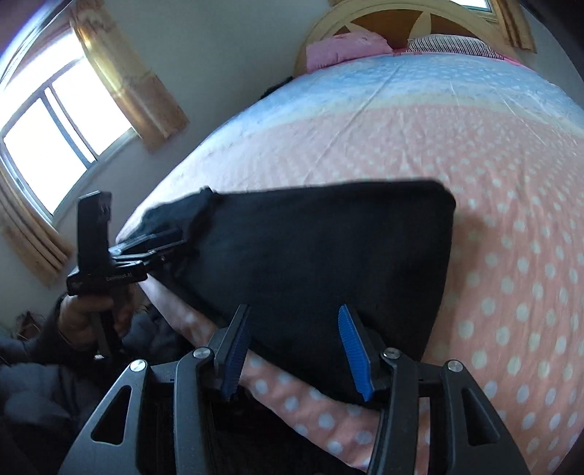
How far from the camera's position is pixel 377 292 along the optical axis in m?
0.110

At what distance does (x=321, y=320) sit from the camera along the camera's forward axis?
4.88 inches

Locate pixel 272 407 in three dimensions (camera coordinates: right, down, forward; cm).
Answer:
(-1.4, 10.1, 11.9)

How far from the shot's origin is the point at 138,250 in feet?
0.685

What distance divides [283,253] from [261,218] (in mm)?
53

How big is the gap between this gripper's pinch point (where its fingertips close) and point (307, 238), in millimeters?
56

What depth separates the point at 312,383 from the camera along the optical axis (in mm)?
112

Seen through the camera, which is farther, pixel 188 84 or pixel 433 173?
pixel 188 84

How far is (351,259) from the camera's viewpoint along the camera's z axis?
0.131 metres

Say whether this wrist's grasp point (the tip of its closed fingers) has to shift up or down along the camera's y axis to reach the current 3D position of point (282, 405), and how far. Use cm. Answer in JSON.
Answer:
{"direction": "down", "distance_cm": 5.9}

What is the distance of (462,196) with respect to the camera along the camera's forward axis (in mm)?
127

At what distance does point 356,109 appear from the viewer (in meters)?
0.350

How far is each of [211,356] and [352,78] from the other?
0.833 m

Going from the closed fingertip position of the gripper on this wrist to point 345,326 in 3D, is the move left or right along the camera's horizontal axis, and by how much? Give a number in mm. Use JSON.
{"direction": "right", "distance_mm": 24}

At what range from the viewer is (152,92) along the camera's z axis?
1039mm

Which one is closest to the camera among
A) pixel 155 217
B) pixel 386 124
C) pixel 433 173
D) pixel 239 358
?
pixel 239 358

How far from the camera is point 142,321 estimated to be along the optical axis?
0.979 ft

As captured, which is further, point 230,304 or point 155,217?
point 155,217

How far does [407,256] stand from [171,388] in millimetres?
124

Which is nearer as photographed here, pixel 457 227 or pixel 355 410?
pixel 355 410

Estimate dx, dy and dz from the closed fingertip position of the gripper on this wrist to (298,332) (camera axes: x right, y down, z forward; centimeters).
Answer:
(0.2, 1.1, -0.3)

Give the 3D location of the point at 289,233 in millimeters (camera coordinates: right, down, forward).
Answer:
(-4, -14, 171)

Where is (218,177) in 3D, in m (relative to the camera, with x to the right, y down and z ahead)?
(-0.150, -0.147, 0.408)

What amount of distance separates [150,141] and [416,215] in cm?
165.2

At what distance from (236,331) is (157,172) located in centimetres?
165.4

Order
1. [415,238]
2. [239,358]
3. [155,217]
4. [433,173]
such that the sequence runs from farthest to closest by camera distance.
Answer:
[155,217], [433,173], [415,238], [239,358]

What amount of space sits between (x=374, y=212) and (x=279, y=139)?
0.330 metres
